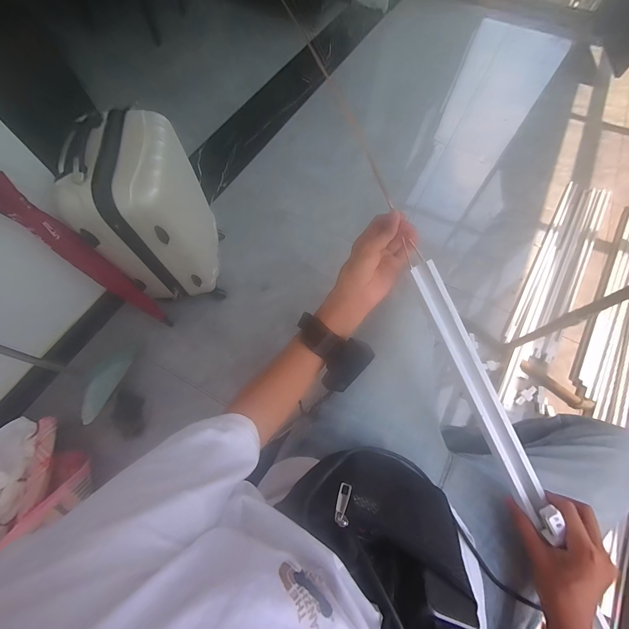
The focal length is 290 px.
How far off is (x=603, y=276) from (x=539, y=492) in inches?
47.06

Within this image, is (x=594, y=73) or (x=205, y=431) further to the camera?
(x=594, y=73)

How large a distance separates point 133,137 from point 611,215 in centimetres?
183.5

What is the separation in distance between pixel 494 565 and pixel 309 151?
1386 millimetres

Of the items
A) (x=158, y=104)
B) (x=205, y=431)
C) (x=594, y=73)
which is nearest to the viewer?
(x=205, y=431)

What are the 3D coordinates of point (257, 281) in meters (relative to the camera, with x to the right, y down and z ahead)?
(-0.218, -0.126, 1.092)

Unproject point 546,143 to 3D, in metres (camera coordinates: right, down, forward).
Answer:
(1.260, -0.926, 1.550)

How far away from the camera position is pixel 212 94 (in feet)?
4.814

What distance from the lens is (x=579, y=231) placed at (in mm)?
1228

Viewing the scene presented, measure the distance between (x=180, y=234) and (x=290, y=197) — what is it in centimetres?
54.6

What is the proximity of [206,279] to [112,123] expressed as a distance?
45.5 cm

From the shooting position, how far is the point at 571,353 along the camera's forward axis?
1.022 meters

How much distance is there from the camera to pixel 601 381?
0.958 metres

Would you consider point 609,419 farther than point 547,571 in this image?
Yes

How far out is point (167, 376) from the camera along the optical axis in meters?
0.969

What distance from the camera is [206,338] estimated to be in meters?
1.048

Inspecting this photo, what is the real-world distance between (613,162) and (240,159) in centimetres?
185.0

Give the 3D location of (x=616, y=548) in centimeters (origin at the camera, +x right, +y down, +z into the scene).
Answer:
(80.7, 62.5, 76.3)

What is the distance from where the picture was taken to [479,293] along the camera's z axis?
118.2 centimetres

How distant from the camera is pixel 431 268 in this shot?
1.154ft

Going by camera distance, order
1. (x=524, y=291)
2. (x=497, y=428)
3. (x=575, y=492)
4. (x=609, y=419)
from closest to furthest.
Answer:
(x=497, y=428), (x=575, y=492), (x=609, y=419), (x=524, y=291)

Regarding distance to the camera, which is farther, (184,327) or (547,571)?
(184,327)

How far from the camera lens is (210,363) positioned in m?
1.028
